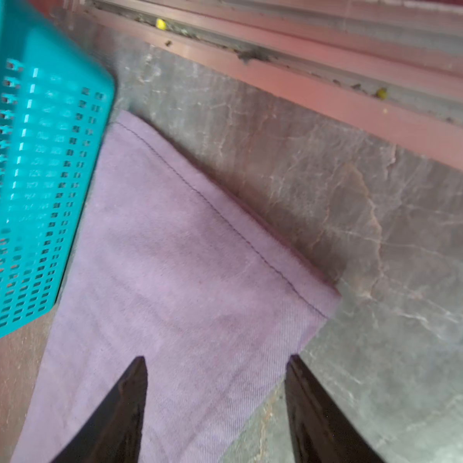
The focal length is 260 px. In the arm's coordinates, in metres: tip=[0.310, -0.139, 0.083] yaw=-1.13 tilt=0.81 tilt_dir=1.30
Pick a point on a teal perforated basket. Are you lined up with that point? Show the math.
Teal perforated basket: pixel (17, 97)
Going straight down, the gripper lands at: (286, 327)
Offset right in the image ≈ -0.161 m
Offset up in the image ≈ 0.137 m
Image right, in the arm's axes = (cos(yaw), sin(yaw)) = (cos(-1.13), sin(-1.13)) = (0.427, -0.904)
Image up, in the arm's axes = (-sin(yaw), cos(yaw)) = (0.904, 0.427)
Move = offset right × image right + offset up × image up = -0.161 × (0.427, -0.904) + 0.137 × (0.904, 0.427) = (0.055, 0.204) m
Goal = tip + move = (0.310, -0.139) + (0.055, 0.204) = (0.365, 0.065) m
Length of the move = √(0.055² + 0.204²) = 0.211 m
Lined up (within 0.02 m)? 0.211 ≥ 0.02, so no
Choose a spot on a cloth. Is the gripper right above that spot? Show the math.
Cloth: pixel (190, 290)
Going straight down, the gripper lands at: (286, 327)
Offset right in the image ≈ -0.074 m
Offset up in the image ≈ 0.010 m
Image right, in the arm's axes = (cos(yaw), sin(yaw)) = (cos(-1.13), sin(-1.13)) = (0.427, -0.904)
Image up, in the arm's axes = (-sin(yaw), cos(yaw)) = (0.904, 0.427)
Move = offset right × image right + offset up × image up = -0.074 × (0.427, -0.904) + 0.010 × (0.904, 0.427) = (-0.023, 0.071) m
Goal = tip + move = (0.310, -0.139) + (-0.023, 0.071) = (0.287, -0.068) m
Length of the move = √((-0.023)² + 0.071²) = 0.075 m
Lined up (within 0.02 m)? 0.075 ≥ 0.02, so no
